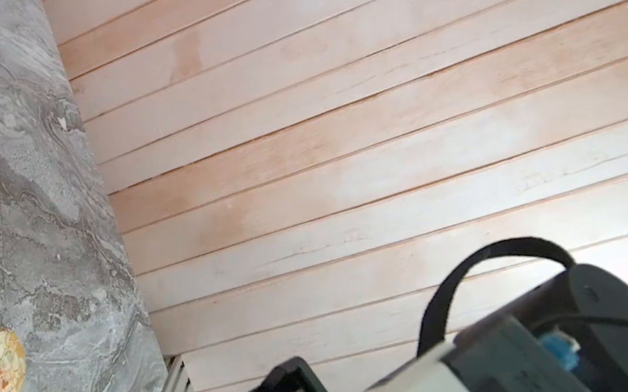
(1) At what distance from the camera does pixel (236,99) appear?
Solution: From the lens, pixel (236,99) is about 74.5cm away.
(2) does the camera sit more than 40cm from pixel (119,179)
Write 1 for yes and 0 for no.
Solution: 1
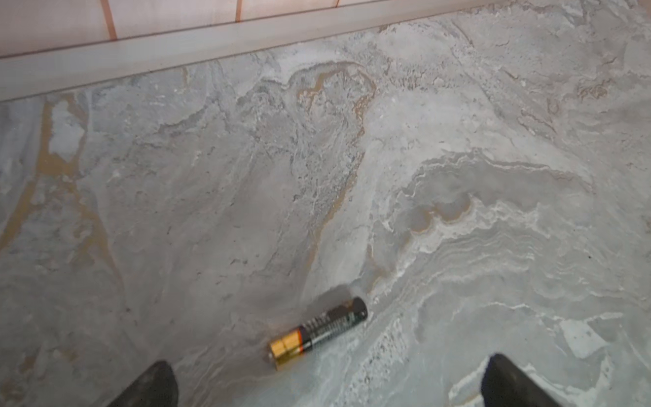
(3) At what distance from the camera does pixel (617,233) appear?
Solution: From the lens, pixel (617,233) is about 24.2cm away.
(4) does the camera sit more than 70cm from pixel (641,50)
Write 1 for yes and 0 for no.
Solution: 0
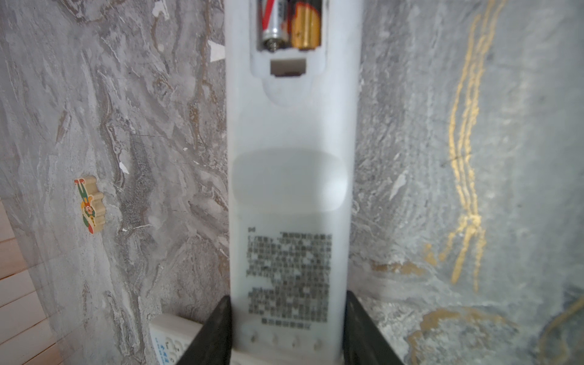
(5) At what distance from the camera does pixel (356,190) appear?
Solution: From the lens, pixel (356,190) is about 9.9cm away.
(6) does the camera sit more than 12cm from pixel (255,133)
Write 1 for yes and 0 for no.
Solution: 0
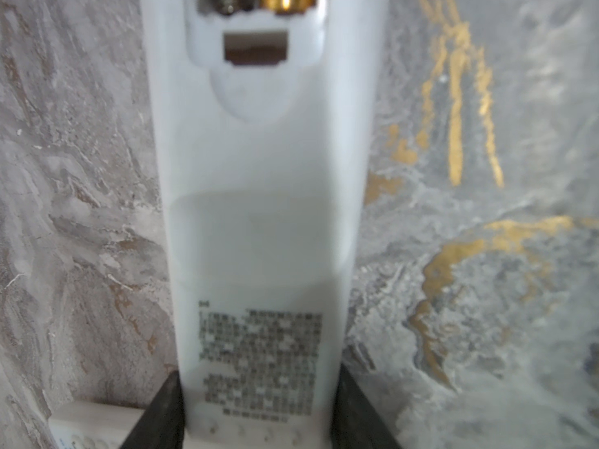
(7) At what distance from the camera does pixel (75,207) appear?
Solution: From the lens, pixel (75,207) is about 10.7cm away.
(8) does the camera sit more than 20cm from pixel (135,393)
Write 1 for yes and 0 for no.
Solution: 0
